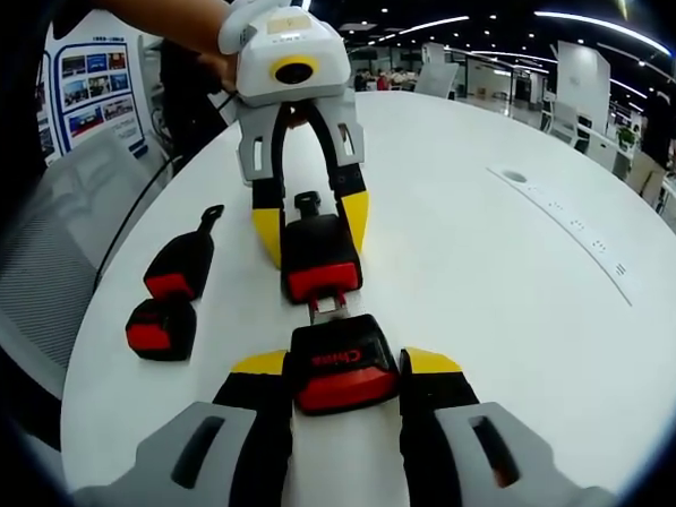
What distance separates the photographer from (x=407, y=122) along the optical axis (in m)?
0.55

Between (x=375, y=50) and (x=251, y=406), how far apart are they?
7308mm

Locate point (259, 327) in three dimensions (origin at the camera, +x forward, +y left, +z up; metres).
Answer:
(0.147, 0.051, -0.049)

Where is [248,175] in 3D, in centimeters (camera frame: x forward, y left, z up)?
(16.5, 6.7, 5.8)

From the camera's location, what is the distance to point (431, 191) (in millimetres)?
257

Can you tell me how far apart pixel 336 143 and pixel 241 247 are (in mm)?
128

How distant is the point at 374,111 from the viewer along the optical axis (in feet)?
2.36

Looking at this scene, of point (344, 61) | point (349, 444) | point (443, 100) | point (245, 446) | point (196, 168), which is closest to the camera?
point (245, 446)

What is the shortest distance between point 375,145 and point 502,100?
645.3 centimetres

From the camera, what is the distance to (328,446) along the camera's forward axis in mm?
89

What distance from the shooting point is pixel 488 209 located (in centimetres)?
22.1

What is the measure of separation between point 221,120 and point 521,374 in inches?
53.47

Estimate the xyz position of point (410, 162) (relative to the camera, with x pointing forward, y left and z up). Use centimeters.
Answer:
(32.9, -10.8, 13.6)

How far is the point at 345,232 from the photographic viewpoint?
0.17 m

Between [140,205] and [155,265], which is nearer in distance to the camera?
[155,265]

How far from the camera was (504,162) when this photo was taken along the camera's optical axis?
0.33 m

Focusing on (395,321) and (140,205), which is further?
(140,205)

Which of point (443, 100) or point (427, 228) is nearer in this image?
point (427, 228)

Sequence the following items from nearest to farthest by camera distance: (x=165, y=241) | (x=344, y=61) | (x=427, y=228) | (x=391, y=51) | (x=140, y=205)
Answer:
(x=344, y=61) → (x=427, y=228) → (x=165, y=241) → (x=140, y=205) → (x=391, y=51)

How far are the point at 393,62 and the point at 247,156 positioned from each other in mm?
7063

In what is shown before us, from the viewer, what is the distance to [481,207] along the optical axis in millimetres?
225

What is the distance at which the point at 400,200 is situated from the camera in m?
0.25

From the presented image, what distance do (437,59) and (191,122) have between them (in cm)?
654.6
